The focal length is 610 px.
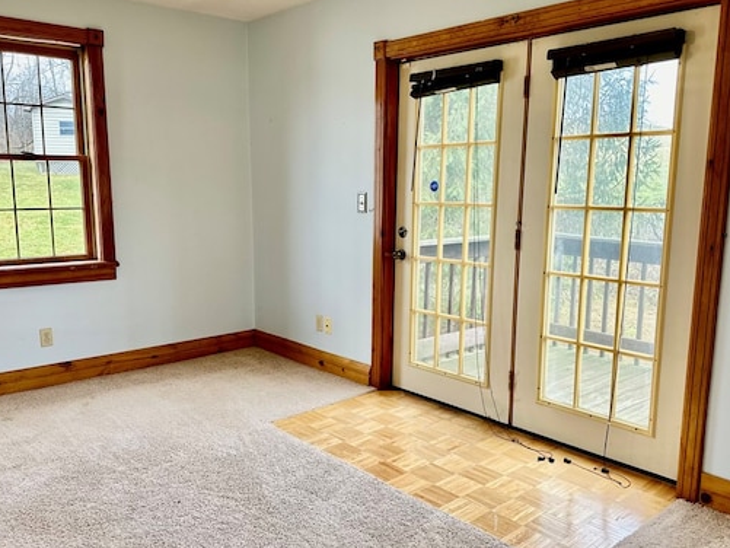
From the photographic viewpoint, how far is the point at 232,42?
456 cm

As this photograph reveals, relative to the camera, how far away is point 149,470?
9.12 feet

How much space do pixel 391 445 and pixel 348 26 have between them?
8.35 ft

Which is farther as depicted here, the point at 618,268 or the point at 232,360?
the point at 232,360

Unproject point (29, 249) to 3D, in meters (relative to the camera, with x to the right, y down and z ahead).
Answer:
(-2.13, -0.15, 3.85)

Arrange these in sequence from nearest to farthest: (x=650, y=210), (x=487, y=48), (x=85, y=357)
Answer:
1. (x=650, y=210)
2. (x=487, y=48)
3. (x=85, y=357)

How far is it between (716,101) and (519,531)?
180 cm

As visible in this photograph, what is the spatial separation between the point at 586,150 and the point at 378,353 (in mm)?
1794

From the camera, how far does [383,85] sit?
3661 millimetres

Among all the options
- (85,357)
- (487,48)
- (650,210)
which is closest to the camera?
(650,210)

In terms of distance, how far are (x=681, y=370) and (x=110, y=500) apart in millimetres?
2444

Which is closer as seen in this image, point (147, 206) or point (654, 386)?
point (654, 386)

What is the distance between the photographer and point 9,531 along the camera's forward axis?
2.25 m

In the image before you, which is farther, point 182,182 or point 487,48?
point 182,182

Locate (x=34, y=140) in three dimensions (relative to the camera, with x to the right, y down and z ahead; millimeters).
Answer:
(-2065, -831, 3796)

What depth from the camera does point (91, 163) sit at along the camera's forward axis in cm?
400

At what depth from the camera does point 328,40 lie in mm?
3997

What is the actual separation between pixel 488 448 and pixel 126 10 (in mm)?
3546

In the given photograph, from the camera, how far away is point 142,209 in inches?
167

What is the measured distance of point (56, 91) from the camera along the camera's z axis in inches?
153

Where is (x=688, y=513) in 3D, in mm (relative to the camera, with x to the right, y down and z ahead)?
(1286, 954, 2440)

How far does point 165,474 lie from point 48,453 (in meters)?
0.66

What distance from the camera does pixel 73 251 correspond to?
4.05 metres
